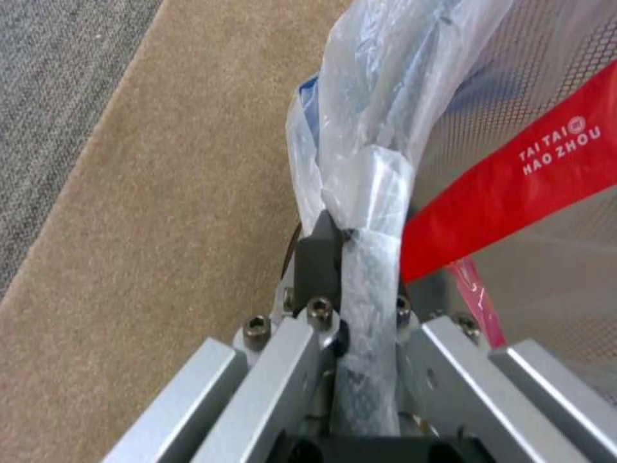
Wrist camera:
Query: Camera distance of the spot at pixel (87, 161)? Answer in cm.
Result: Around 36.5 cm.
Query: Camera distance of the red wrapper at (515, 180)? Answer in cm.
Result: Around 17.6 cm.
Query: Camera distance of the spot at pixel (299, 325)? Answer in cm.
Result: Around 8.8 cm.
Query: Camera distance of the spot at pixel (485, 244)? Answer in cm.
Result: Around 19.1 cm.
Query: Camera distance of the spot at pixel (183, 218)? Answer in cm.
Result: Around 38.5 cm.
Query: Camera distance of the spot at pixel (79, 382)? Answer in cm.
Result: Around 33.0 cm.
